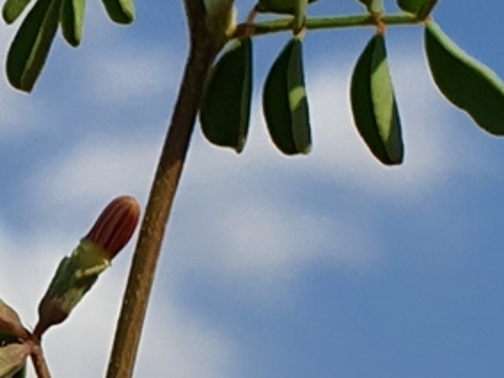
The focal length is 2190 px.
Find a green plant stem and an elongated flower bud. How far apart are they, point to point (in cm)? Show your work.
Green plant stem: at (327, 23), depth ≈ 12.7 cm
Elongated flower bud: at (87, 261), depth ≈ 12.2 cm
Gap in the image plane ≈ 2.0 cm
Depth gap = 12.7 − 12.2 = 0.5 cm
Distance = √(gap in the image plane² + depth gap²) = √(2.0² + 0.5²) = 2.1 cm
